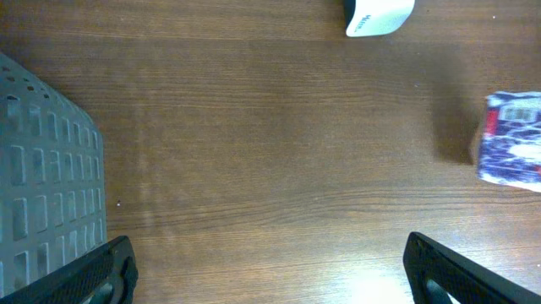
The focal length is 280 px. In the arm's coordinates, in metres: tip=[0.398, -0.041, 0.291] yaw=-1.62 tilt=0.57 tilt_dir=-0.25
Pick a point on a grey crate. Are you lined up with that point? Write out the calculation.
Grey crate: at (53, 229)
Where the gripper would land: (243, 198)
Gap right in the image: about -0.163 m
Gap up in the image: about -0.018 m
Image right, in the arm's axes = (cos(yaw), sin(yaw)) = (cos(-1.62), sin(-1.62)) = (-0.049, -0.999)
Image up, in the arm's axes = (-sin(yaw), cos(yaw)) = (0.999, -0.049)
Move = gap right * image right + gap up * image up = -0.163 * (-0.049, -0.999) + (-0.018) * (0.999, -0.049) = (-0.010, 0.164) m
Target = tip + move = (0.398, -0.041) + (-0.010, 0.164) = (0.388, 0.123) m
Length of the move = sqrt((-0.010)^2 + 0.164^2) = 0.164 m
Lined up (within 0.02 m)? 0.164 >= 0.02, so no
